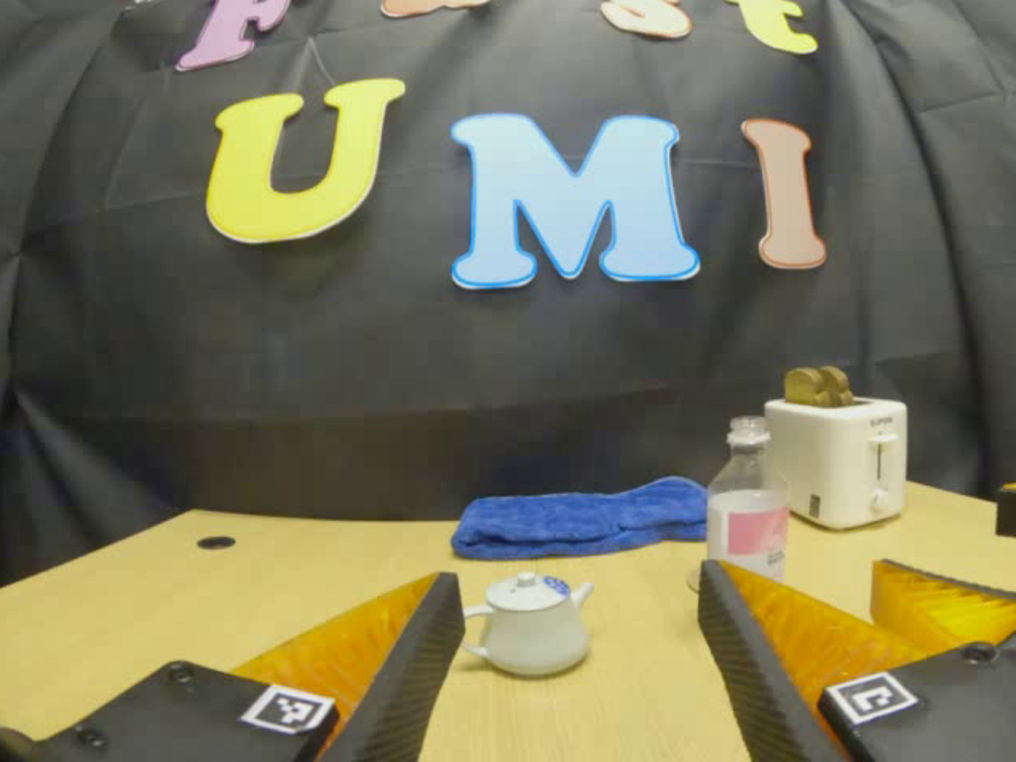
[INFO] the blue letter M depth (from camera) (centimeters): 77
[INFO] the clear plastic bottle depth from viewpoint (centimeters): 33
